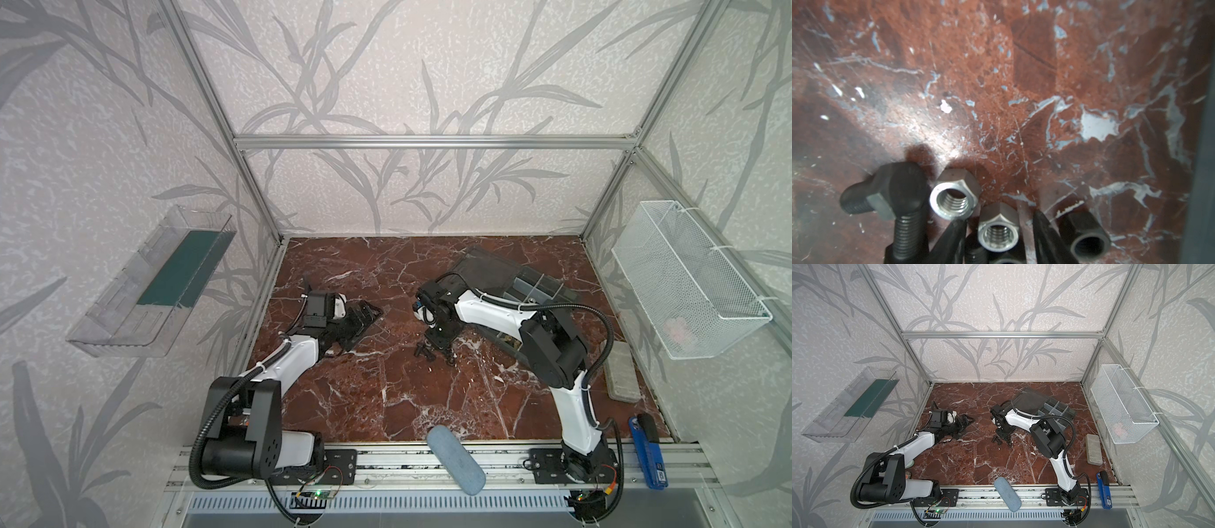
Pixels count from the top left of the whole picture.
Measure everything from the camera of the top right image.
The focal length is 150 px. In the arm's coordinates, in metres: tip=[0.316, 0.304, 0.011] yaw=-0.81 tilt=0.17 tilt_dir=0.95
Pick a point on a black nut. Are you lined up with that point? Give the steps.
Black nut: pixel (1087, 237)
Going straight down, the gripper lands at: (997, 218)
Offset right in the image ~ 0.055 m
Offset up in the image ~ -0.007 m
Image right, in the arm's axes = (cos(yaw), sin(yaw)) = (cos(-0.81), sin(-0.81)) = (0.689, -0.724)
Image up, in the arm's axes = (-sin(yaw), cos(yaw)) = (0.724, 0.689)
Move = offset right * image right + offset up * image up = 0.055 * (0.689, -0.724) + (-0.007) * (0.724, 0.689) = (0.033, -0.045) m
Goal = tip + move = (0.316, 0.304) + (0.033, -0.045) = (0.349, 0.259) m
Length of the move = sqrt(0.033**2 + (-0.045)**2) = 0.056 m
Lined up (within 0.02 m)? 0.056 >= 0.02, so no
